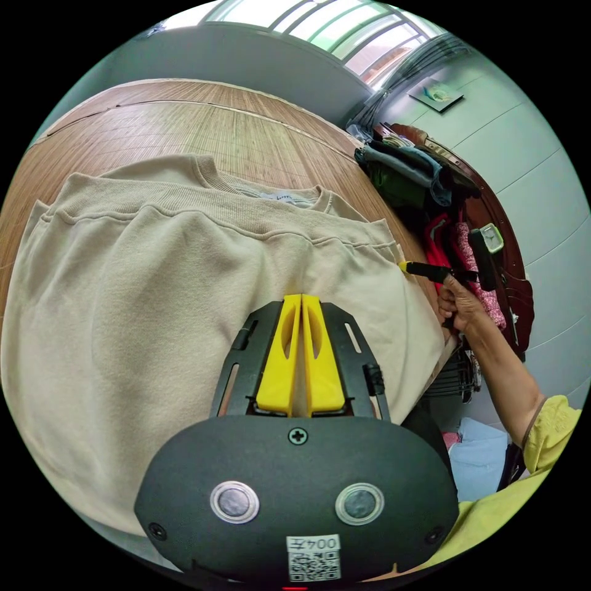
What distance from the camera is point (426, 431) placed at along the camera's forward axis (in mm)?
220

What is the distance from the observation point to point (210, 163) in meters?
0.17

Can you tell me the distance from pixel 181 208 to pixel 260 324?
0.14 metres

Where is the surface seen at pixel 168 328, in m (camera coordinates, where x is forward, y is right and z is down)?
(0.093, -0.082, 0.017)

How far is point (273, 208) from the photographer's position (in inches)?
7.95

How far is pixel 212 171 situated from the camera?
0.17 metres

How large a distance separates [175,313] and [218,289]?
37 millimetres

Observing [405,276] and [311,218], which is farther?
[405,276]

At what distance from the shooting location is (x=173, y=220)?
11.5 centimetres

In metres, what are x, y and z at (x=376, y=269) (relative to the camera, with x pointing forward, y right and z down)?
(0.271, 0.131, -0.053)

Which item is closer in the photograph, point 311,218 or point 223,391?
point 223,391

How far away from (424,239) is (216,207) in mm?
891

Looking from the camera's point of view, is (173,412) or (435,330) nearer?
(173,412)

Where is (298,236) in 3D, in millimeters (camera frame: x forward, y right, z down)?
(195, 1, -76)

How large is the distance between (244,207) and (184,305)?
133 millimetres

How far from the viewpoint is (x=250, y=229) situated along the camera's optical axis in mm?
171

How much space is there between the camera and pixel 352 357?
0.08m

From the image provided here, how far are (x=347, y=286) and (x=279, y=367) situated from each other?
15.7 cm

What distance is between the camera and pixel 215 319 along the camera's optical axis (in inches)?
4.43

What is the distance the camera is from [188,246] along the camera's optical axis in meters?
0.12

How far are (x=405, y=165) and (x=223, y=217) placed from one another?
0.74 metres

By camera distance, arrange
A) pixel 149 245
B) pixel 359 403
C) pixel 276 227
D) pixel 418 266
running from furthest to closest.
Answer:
pixel 418 266, pixel 276 227, pixel 149 245, pixel 359 403

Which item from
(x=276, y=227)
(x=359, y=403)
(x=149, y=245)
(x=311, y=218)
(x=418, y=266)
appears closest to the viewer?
(x=359, y=403)
